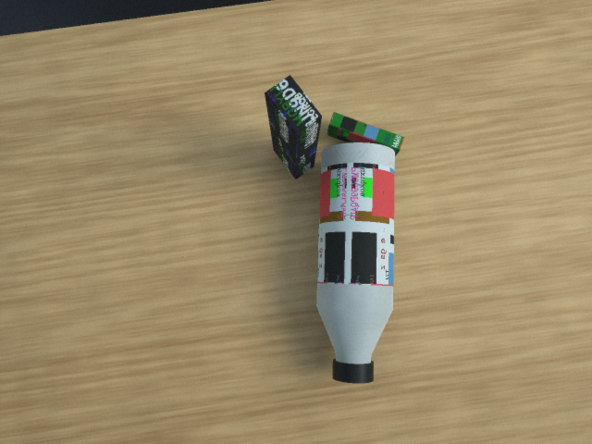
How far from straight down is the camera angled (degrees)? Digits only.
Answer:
7
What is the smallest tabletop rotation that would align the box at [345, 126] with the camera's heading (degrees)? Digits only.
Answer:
71
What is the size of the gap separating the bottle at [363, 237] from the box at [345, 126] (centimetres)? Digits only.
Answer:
0.5
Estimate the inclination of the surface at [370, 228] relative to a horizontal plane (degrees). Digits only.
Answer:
14
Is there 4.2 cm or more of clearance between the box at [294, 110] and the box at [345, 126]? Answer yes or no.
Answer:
no
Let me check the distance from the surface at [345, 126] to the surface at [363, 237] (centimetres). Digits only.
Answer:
9.6
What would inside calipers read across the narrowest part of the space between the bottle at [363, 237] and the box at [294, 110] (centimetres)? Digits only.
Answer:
0.5
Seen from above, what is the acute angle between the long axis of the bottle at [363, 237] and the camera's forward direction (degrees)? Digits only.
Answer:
1
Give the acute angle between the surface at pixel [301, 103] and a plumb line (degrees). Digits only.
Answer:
90
